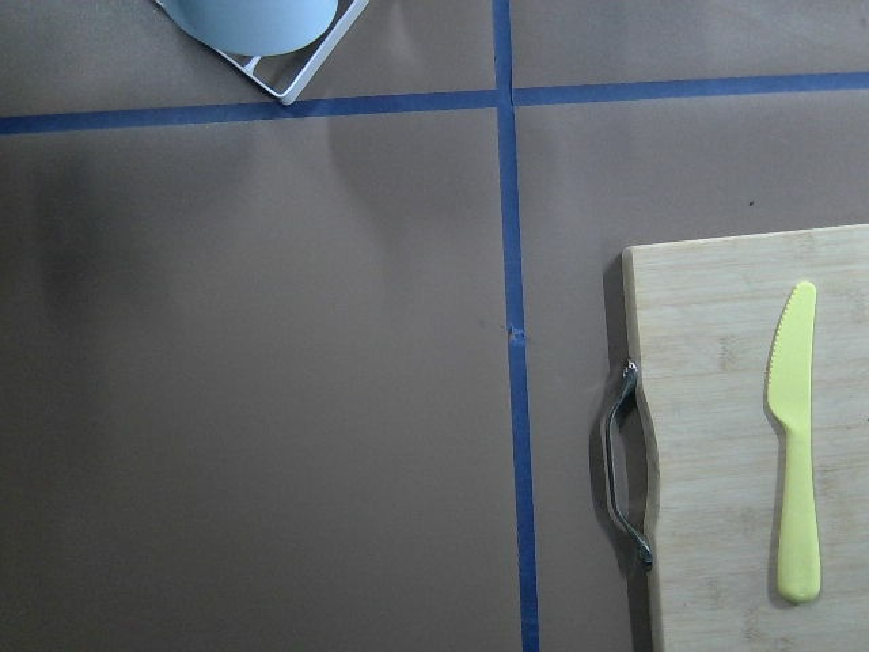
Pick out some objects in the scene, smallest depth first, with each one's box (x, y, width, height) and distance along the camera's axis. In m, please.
- yellow-green knife: [767, 281, 54, 322]; 0.348 m
- wooden cutting board: [623, 225, 246, 427]; 0.348 m

